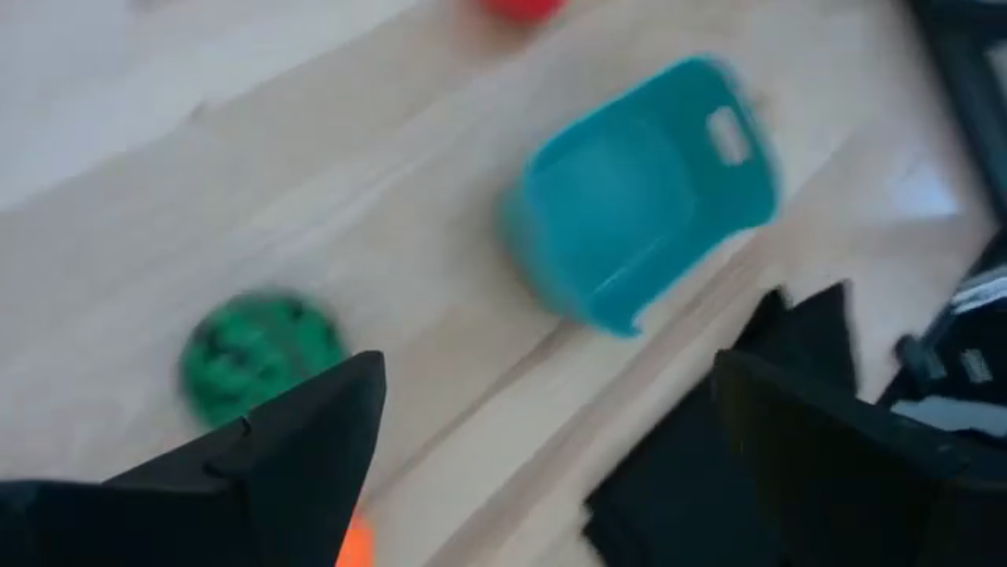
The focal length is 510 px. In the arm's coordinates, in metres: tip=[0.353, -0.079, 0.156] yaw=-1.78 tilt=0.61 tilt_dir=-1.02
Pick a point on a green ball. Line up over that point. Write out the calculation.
Green ball: pixel (263, 345)
Spot straight below the gripper: (385, 343)
Error right in the picture ≈ -0.055 m
Error up in the picture ≈ 0.004 m
Picture right, in the arm's axes = (cos(yaw), sin(yaw)) = (cos(-1.78), sin(-1.78)) = (-0.208, -0.978)
Picture up, in the arm's axes = (-sin(yaw), cos(yaw)) = (0.978, -0.208)
Move = error right × picture right + error up × picture up = -0.055 × (-0.208, -0.978) + 0.004 × (0.978, -0.208) = (0.015, 0.053) m
Target = tip + move = (0.353, -0.079) + (0.015, 0.053) = (0.368, -0.026) m
Distance to move = √(0.015² + 0.053²) = 0.055 m
Lined up before the move (within 0.02 m)? 0.055 ≥ 0.02, so no
